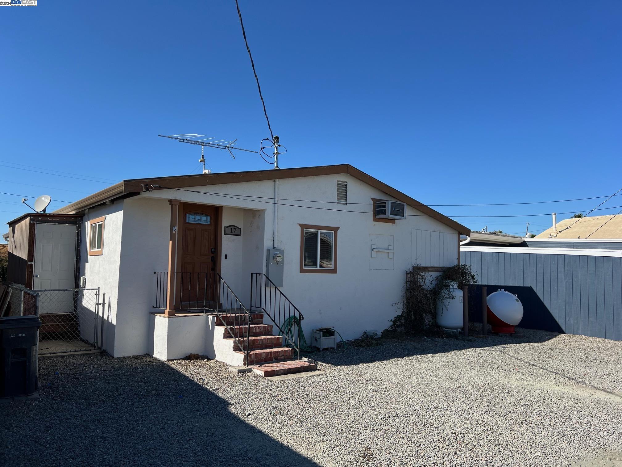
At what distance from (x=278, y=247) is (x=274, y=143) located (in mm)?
2941

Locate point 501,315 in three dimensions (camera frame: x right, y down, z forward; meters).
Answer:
(5.31, 2.29, 12.16)

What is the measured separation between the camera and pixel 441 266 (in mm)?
12641

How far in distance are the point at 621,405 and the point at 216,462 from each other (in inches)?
220

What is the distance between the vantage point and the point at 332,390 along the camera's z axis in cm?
635

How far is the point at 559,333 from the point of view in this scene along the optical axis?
12.7 meters

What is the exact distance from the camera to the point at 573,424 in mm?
5223

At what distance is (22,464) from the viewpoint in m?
3.76

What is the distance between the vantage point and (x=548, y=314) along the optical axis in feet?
42.6

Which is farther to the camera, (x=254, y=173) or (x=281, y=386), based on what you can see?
(x=254, y=173)

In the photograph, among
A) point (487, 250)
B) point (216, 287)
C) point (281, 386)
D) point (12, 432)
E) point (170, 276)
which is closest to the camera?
point (12, 432)

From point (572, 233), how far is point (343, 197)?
57.8 feet

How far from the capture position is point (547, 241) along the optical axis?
18500 millimetres

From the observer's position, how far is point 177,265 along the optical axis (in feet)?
29.1

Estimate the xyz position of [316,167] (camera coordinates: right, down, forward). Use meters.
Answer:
(0.13, -1.51, 9.98)

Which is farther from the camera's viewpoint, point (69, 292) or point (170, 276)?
point (69, 292)

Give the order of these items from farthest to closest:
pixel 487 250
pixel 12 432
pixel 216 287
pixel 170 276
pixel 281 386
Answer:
pixel 487 250 → pixel 216 287 → pixel 170 276 → pixel 281 386 → pixel 12 432

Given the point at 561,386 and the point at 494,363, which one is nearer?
the point at 561,386

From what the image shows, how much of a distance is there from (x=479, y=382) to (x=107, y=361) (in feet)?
20.9

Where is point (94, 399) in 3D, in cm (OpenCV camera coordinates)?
(-281, 215, 565)

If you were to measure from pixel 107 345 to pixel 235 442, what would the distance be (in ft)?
16.7

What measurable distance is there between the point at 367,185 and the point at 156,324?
599 centimetres

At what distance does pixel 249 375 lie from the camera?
701cm
